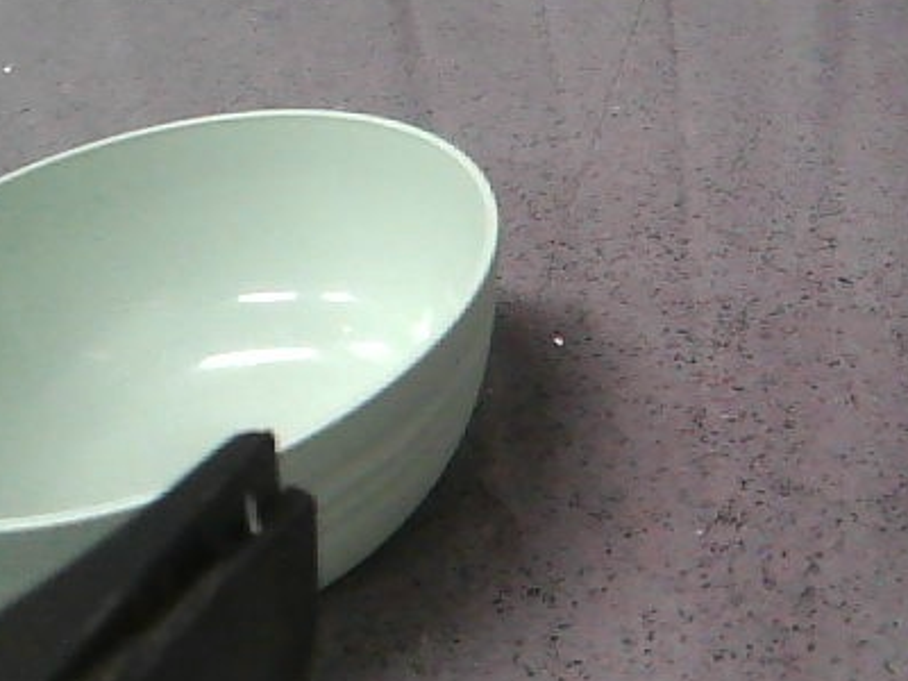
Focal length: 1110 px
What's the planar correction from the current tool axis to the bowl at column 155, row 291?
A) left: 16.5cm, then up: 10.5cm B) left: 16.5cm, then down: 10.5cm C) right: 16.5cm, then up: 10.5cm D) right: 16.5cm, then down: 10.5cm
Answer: B) left: 16.5cm, then down: 10.5cm
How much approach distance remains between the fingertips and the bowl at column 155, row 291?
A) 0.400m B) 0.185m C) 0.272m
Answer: C) 0.272m
